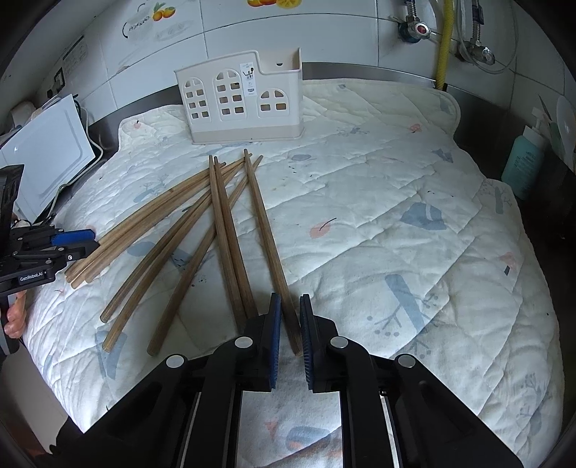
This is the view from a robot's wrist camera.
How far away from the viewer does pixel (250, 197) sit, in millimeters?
208 millimeters
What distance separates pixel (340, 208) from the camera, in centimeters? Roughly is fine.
19 centimeters
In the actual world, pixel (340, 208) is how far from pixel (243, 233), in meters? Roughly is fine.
0.08 meters
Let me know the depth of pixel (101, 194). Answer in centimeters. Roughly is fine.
27 centimeters
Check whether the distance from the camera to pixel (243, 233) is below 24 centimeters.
Yes
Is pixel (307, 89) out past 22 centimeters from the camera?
Yes
